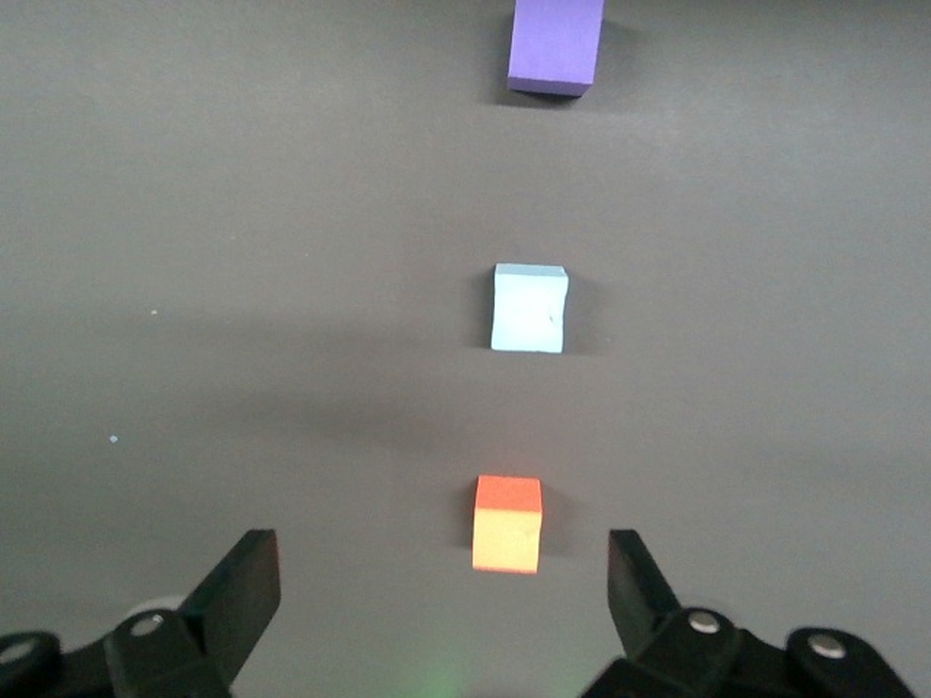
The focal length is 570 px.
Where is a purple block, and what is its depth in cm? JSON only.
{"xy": [556, 44], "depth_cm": 39.2}
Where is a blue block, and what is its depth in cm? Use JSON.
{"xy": [528, 310], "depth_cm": 44.8}
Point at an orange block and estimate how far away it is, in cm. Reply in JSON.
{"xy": [506, 524], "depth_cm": 50.3}
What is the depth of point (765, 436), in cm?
52.3
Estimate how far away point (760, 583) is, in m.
0.567
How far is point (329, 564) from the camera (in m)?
0.600
